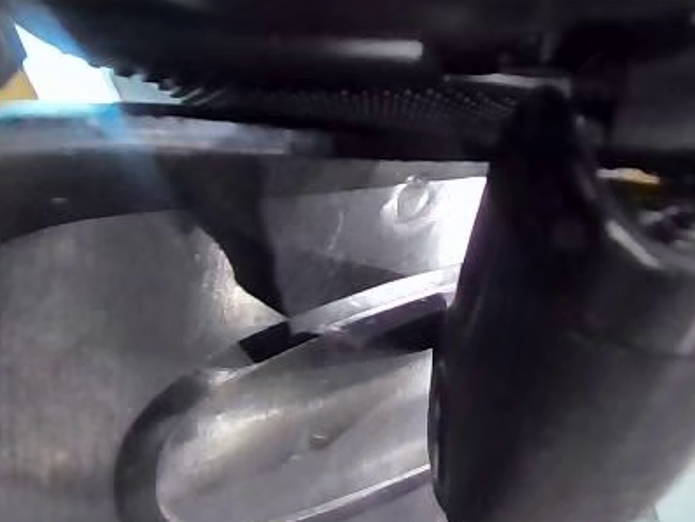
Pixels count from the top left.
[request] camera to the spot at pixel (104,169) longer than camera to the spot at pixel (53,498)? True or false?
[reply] false
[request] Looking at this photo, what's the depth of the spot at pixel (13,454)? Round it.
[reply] 9 cm
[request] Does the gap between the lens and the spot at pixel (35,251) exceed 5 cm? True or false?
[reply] true
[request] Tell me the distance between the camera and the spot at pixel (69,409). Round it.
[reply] 9 cm
